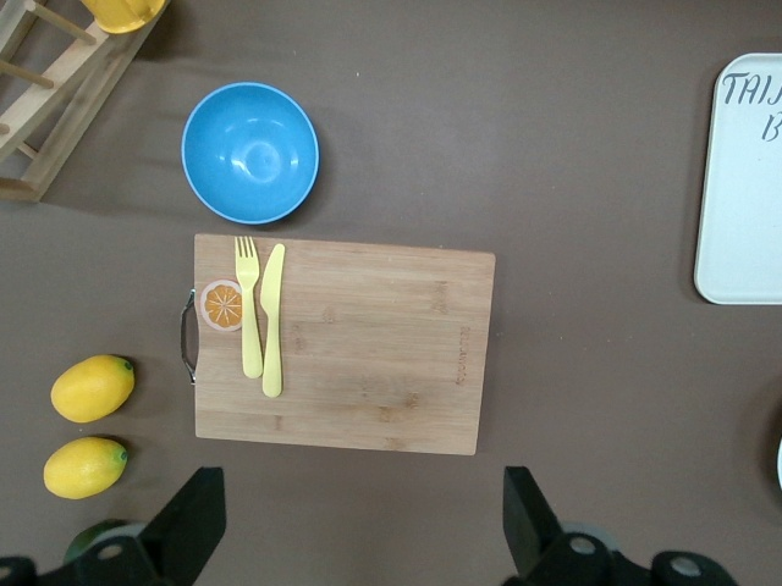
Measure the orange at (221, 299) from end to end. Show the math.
True size ≈ 5.6 cm
Endpoints: (221, 280), (221, 330)
Size in the image = 330 - 280 = 50 px
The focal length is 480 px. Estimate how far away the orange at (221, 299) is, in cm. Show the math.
Depth = focal length · true size / size in the image = 480 · 5.6 / 50 = 53.8 cm
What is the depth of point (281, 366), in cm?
53.3
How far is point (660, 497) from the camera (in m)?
0.570
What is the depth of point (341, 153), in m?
0.508
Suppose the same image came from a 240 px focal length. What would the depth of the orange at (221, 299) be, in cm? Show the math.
Depth = focal length · true size / size in the image = 240 · 5.6 / 50 = 26.9 cm
